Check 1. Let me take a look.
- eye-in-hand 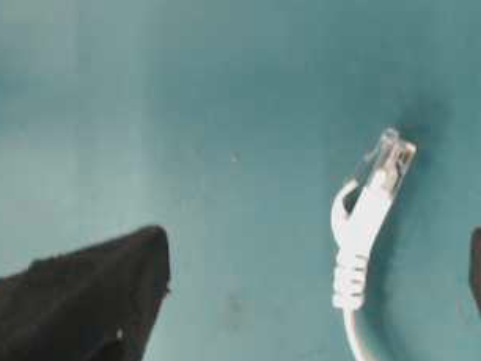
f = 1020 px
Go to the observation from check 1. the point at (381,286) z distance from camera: 22.5 cm
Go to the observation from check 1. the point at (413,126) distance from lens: 22.2 cm
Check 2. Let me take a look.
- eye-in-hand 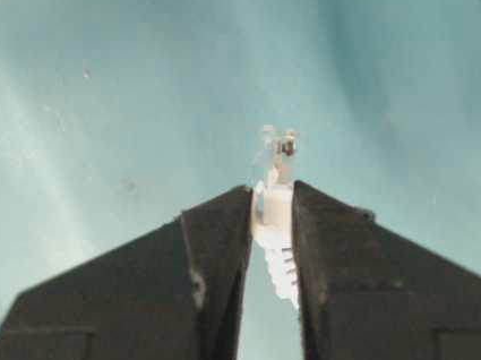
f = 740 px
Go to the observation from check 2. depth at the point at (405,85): 19.5 cm
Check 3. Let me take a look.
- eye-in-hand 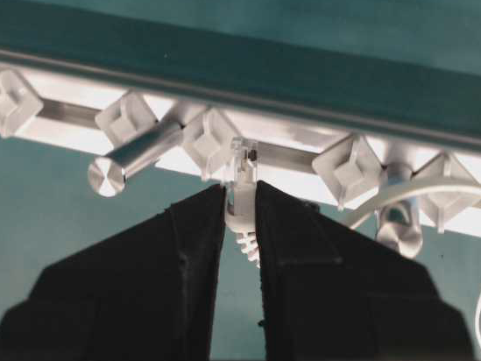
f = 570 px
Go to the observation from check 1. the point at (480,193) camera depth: 21.9 cm
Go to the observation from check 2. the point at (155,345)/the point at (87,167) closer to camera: the point at (155,345)
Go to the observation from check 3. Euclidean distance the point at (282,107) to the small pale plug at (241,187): 6.3 cm
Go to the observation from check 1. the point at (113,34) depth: 24.0 cm
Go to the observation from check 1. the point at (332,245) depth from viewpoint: 22.7 cm
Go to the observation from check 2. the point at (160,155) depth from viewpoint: 21.2 cm
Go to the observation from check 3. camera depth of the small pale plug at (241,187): 15.7 cm
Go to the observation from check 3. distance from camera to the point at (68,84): 21.7 cm
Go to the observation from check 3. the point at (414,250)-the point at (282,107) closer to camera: the point at (414,250)
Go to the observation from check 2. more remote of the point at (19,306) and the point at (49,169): the point at (49,169)
